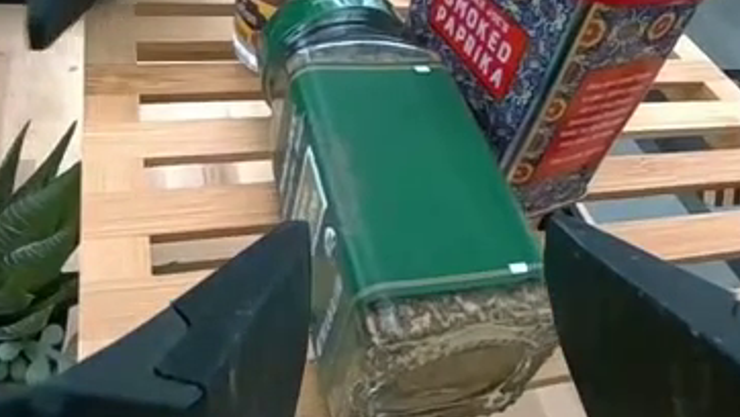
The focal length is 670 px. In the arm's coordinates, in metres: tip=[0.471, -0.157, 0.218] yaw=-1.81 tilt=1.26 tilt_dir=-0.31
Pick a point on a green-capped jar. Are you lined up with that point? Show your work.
Green-capped jar: at (397, 236)
Spot straight below the gripper: (415, 282)
Offset right in the image: about -0.003 m
Offset up in the image: about 0.009 m
Image right, in the arm's axes = (cos(yaw), sin(yaw)) = (cos(-1.81), sin(-1.81)) = (-0.237, -0.972)
Image up, in the arm's axes = (-sin(yaw), cos(yaw)) = (0.972, -0.237)
Move = offset right * image right + offset up * image up = -0.003 * (-0.237, -0.972) + 0.009 * (0.972, -0.237) = (0.009, 0.001) m
Goal = tip + move = (0.471, -0.157) + (0.009, 0.001) = (0.480, -0.156) m
Distance to move = sqrt(0.009^2 + 0.001^2) = 0.009 m
Lined up (within 0.02 m)? 0.009 < 0.02, so yes
